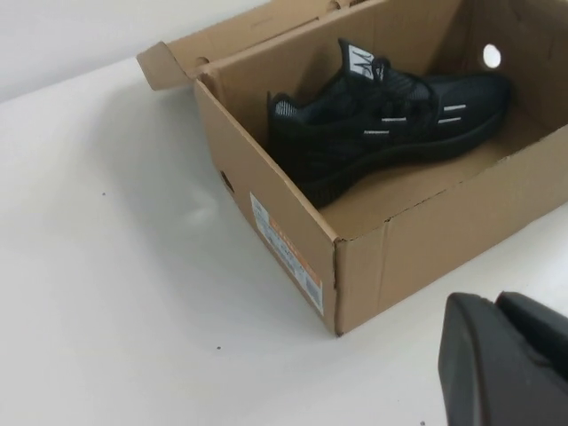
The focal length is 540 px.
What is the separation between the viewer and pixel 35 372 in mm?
429

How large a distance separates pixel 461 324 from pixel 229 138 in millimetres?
343

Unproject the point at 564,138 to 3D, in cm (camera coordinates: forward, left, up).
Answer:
(37.4, -19.5, 6.0)

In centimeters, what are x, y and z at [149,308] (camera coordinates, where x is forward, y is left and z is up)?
(45.4, 11.0, -7.0)

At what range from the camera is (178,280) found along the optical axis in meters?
0.47

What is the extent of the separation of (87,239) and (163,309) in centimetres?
11.7

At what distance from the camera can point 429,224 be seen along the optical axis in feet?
1.17

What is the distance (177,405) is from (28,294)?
0.18m

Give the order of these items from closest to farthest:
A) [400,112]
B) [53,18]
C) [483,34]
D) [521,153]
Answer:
[521,153]
[400,112]
[483,34]
[53,18]

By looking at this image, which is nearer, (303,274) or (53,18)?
(303,274)

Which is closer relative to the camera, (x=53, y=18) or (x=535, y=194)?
(x=535, y=194)

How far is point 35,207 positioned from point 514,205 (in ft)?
1.45

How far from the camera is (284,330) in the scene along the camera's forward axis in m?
0.43

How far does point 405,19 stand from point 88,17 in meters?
0.39

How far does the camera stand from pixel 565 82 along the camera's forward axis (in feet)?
1.63

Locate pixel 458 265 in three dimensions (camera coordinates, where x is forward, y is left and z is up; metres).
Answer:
(0.442, -0.145, -0.033)

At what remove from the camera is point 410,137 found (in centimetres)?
48.8

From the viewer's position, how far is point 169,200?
1.740 ft

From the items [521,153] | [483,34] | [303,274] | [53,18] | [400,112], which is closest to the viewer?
[521,153]

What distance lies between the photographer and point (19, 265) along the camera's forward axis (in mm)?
500

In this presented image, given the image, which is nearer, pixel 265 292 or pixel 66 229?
pixel 265 292

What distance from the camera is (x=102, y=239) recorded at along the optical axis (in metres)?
0.51

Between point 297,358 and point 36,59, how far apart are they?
510 mm
